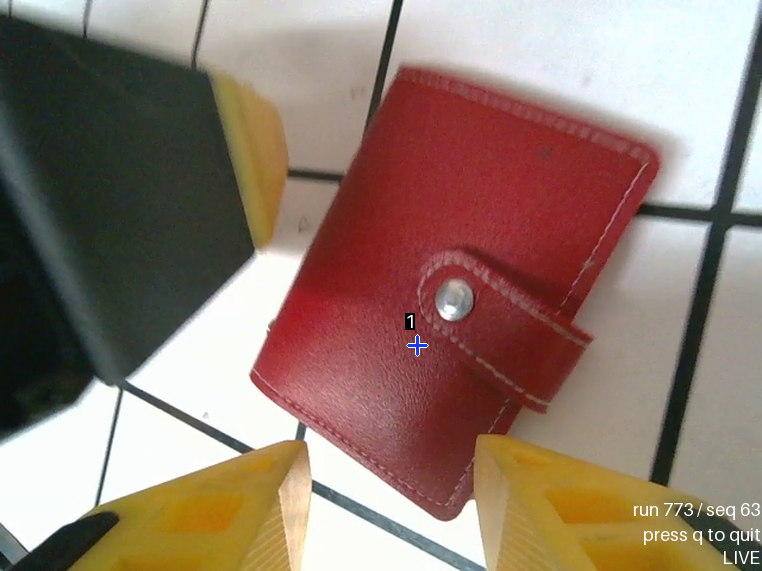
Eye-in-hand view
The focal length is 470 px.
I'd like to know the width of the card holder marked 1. Around 7.8 cm.
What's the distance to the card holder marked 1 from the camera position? Around 12.0 cm.
